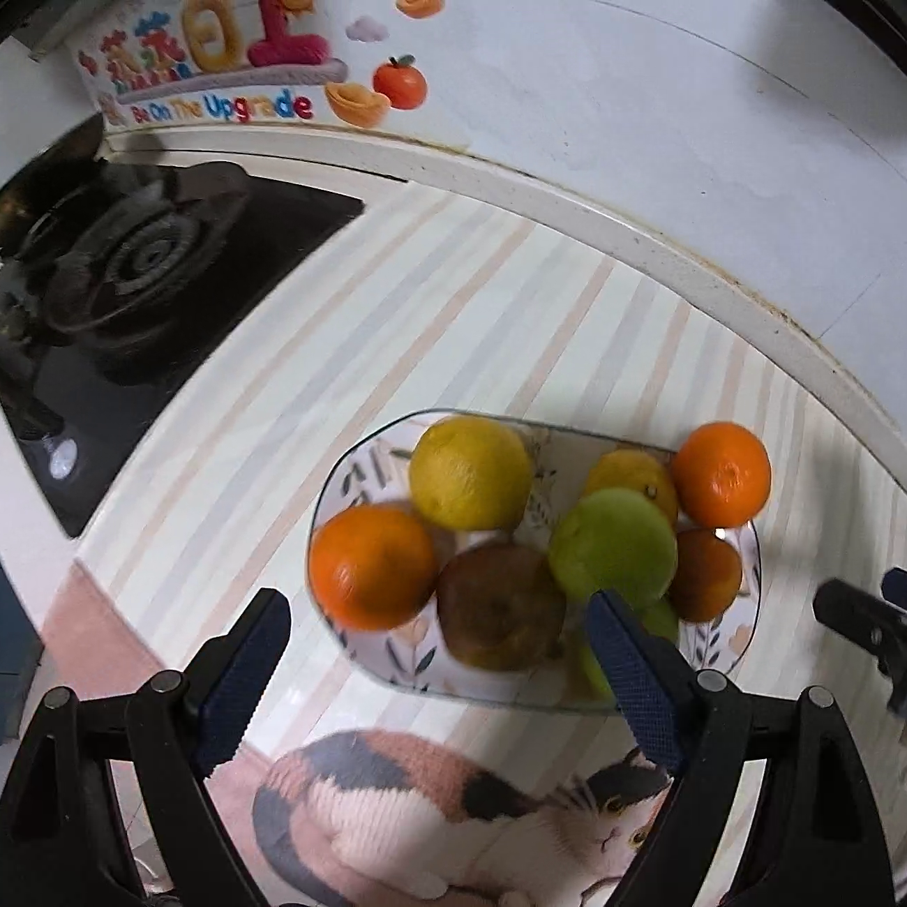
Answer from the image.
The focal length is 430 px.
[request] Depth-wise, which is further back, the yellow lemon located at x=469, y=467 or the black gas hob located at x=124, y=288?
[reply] the black gas hob
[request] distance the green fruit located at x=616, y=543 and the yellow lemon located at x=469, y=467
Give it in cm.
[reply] 7.5 cm
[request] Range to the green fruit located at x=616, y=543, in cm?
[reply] 15.8 cm
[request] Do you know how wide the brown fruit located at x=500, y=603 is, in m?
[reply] 0.058 m
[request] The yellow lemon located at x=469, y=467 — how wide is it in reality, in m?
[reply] 0.061 m
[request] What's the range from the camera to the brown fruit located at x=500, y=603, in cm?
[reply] 17.8 cm
